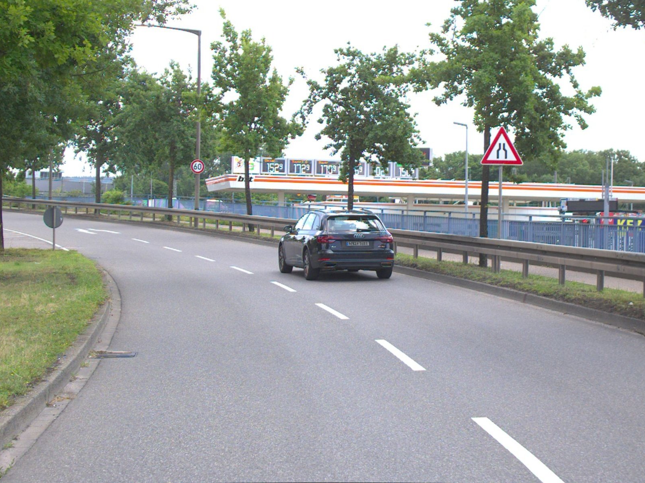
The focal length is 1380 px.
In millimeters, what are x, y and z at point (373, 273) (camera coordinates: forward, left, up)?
(28775, -1067, -667)

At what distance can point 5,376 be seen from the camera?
1110 centimetres

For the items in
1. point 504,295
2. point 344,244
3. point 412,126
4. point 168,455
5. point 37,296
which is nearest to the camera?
point 168,455

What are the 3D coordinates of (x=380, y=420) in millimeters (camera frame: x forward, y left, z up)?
(10017, -420, -1287)

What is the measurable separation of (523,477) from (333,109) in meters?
33.4

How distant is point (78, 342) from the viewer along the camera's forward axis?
14.1 m

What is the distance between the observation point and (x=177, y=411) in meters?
10.5

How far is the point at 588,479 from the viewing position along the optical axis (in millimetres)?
7821

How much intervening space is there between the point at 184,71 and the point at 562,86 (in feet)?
125

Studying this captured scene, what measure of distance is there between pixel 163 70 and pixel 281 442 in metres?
55.9

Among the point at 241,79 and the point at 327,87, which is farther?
the point at 241,79

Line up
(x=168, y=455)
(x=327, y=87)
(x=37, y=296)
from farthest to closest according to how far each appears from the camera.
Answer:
1. (x=327, y=87)
2. (x=37, y=296)
3. (x=168, y=455)

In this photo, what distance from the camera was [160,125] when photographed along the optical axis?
2936 inches

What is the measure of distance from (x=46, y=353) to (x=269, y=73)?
127 ft

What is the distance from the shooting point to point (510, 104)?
88.4ft

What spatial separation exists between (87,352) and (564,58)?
1695 centimetres

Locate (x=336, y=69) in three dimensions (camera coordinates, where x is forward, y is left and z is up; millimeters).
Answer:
(41294, -402, 5118)

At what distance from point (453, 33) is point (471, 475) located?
22.1 m

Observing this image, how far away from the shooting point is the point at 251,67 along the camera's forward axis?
52200 millimetres

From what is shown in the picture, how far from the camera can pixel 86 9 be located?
1559 centimetres

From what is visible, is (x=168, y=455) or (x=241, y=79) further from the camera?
(x=241, y=79)

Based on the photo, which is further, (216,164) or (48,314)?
(216,164)

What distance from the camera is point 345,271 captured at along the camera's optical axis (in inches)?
1163
